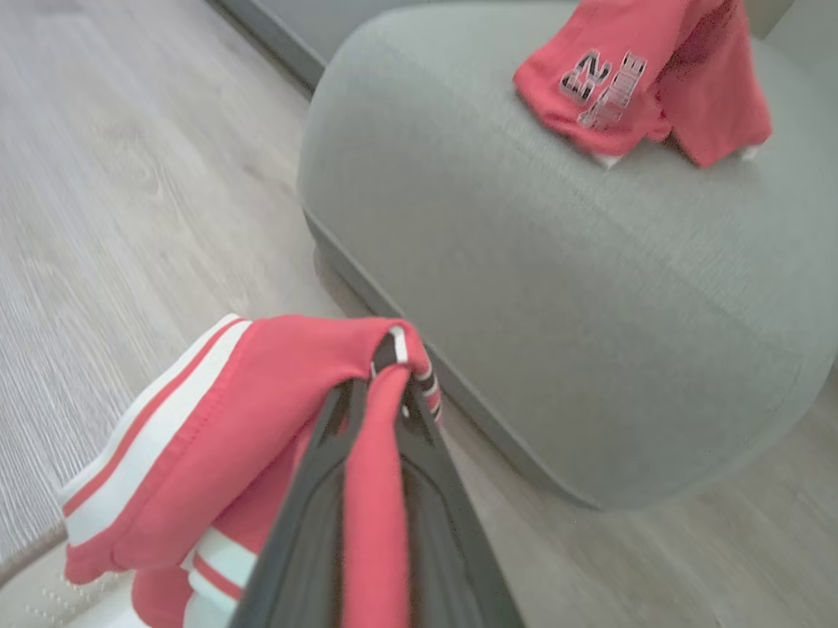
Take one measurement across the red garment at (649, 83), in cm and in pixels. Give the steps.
Real size ~ 17.9 cm
Edge pixels: (515, 83), (757, 83)
Size in pixels = 757 - 515 = 242 px
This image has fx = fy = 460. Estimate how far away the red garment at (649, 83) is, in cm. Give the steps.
Depth = focal length * real size / size in pixels = 460 * 17.9 / 242 = 34.0 cm
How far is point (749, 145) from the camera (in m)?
0.376
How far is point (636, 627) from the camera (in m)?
0.501
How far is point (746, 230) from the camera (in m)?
0.355
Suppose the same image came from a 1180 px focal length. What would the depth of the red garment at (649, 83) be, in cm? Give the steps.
Depth = focal length * real size / size in pixels = 1180 * 17.9 / 242 = 87.3 cm
